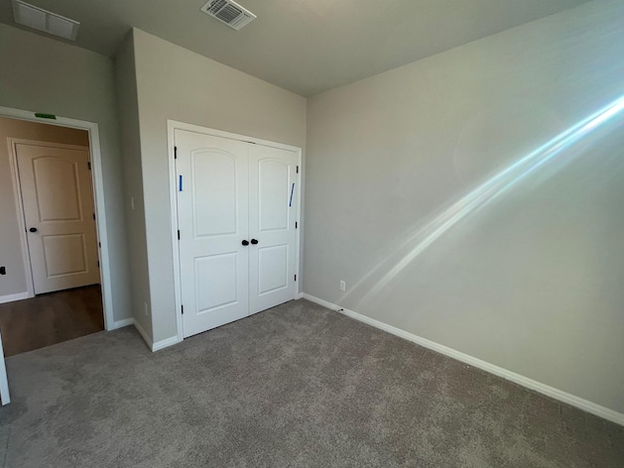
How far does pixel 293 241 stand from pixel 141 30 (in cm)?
250

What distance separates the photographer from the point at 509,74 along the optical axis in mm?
1986

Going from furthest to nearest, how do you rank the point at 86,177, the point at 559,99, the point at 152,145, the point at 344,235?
the point at 86,177 → the point at 344,235 → the point at 152,145 → the point at 559,99

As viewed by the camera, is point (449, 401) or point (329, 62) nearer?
point (449, 401)

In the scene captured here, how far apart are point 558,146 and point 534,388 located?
1836 millimetres

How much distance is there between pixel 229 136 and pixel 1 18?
1735 mm

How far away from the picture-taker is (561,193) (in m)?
1.86

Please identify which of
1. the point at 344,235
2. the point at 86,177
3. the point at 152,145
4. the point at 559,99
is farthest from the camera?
the point at 86,177

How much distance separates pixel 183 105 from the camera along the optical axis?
2.33 metres

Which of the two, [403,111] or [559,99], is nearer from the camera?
[559,99]

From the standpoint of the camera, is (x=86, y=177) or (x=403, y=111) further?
(x=86, y=177)

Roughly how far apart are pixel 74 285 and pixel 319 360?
4.03 metres

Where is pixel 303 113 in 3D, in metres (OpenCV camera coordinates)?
(-0.12, -1.56, 3.37)

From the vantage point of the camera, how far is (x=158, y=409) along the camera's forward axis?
1.73 metres

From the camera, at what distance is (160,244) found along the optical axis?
2324mm

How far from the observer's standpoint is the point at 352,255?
309 centimetres

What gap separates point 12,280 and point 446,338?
5.29 metres

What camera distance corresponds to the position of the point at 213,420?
1.66 m

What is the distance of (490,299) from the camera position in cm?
219

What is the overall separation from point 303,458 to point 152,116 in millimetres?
2681

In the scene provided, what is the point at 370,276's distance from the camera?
2949mm

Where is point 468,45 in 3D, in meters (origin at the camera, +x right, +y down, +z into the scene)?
(1.28, -1.54, 2.13)

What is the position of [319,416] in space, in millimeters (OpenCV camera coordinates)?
(52, 1212, 1709)
